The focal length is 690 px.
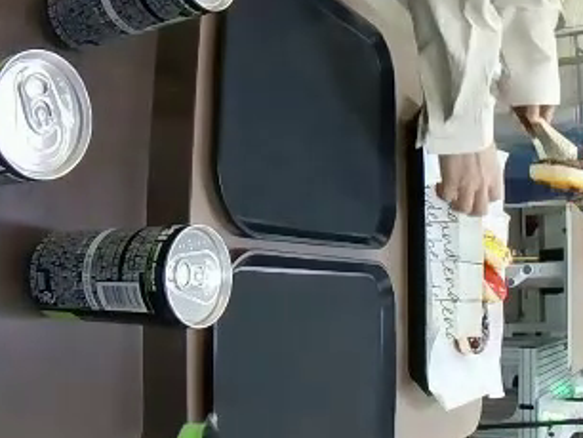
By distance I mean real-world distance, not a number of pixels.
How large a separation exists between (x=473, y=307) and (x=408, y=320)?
105 millimetres

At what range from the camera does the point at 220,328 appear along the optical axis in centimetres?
54.1

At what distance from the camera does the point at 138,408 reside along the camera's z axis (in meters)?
0.459

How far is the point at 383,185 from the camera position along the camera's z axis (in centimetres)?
82.7

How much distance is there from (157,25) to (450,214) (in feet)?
1.967

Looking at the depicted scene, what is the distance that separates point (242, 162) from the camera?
580 mm

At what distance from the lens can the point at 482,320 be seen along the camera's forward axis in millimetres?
952

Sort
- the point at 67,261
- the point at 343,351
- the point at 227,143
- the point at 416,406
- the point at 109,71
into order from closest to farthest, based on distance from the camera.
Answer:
1. the point at 67,261
2. the point at 109,71
3. the point at 227,143
4. the point at 343,351
5. the point at 416,406

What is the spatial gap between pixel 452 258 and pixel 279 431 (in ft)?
1.278

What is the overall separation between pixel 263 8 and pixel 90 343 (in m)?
0.347

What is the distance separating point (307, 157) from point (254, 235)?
0.124 m

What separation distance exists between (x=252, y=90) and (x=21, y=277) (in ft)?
0.936

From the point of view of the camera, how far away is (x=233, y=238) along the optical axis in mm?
568

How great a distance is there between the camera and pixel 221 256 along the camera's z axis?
355 mm

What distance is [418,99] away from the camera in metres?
0.942

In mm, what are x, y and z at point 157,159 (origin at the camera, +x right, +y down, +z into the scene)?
(-96, -42, 481)

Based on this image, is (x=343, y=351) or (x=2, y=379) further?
(x=343, y=351)

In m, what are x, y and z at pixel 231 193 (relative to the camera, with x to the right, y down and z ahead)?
(-0.050, -0.021, 0.564)

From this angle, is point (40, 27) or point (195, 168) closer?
point (40, 27)

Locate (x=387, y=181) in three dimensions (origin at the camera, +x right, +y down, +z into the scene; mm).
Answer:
(117, -46, 834)

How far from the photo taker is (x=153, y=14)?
36.3 centimetres

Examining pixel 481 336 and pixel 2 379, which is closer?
pixel 2 379

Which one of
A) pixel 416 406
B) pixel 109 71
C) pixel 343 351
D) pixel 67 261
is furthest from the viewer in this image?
pixel 416 406
